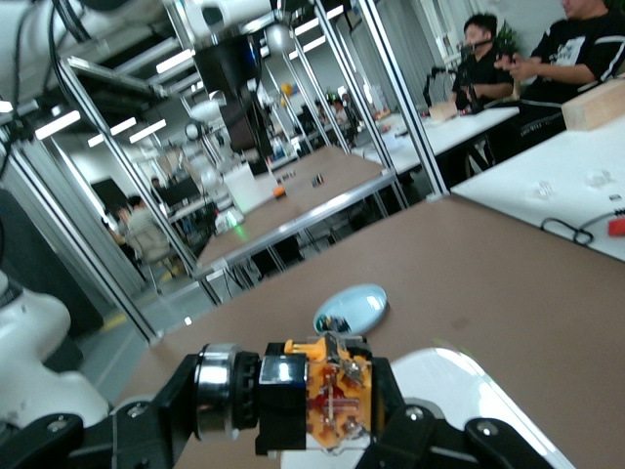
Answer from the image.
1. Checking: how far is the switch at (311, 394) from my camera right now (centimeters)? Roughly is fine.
around 14 cm
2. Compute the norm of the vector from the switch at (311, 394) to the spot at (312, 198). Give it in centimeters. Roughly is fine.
around 214 cm
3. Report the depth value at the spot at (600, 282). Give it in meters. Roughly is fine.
around 0.63 m
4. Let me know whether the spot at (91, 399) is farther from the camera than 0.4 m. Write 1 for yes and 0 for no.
1
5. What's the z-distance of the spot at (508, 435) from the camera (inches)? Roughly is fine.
around 4 in
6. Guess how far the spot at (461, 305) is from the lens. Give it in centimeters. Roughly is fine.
around 74 cm
